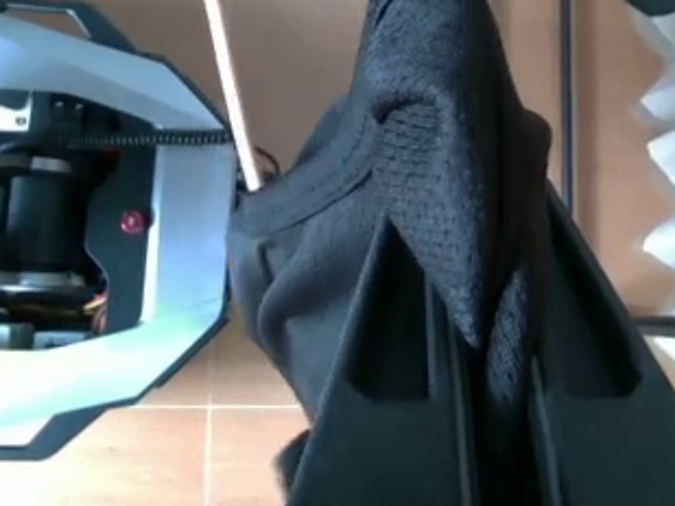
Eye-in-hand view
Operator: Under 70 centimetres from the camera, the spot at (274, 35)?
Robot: No
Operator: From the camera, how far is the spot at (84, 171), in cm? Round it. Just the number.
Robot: 95
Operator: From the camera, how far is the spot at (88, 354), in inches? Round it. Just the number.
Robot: 36
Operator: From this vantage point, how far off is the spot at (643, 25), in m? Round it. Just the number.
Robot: 1.23
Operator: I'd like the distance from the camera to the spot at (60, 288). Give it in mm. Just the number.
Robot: 977
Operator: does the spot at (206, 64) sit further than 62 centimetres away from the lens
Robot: Yes
